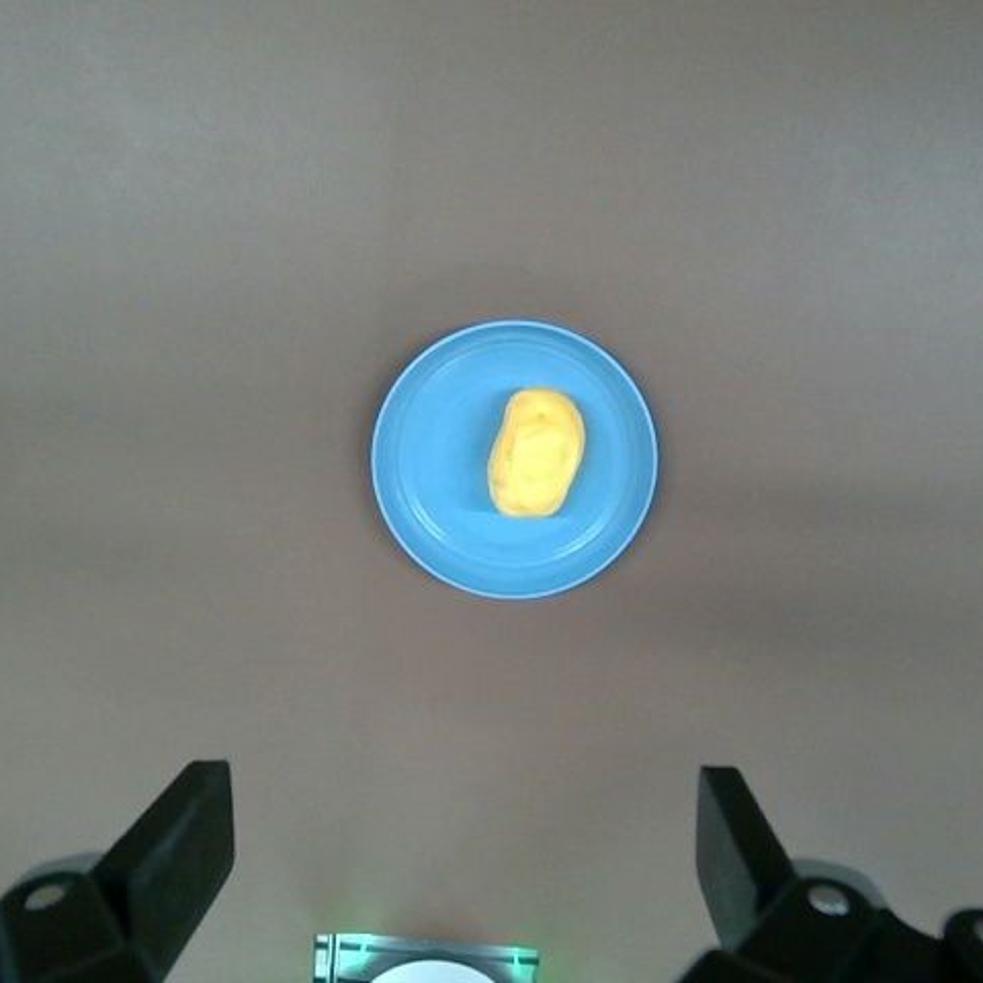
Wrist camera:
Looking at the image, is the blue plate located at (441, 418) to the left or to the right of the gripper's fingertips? left
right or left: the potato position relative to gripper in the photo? right
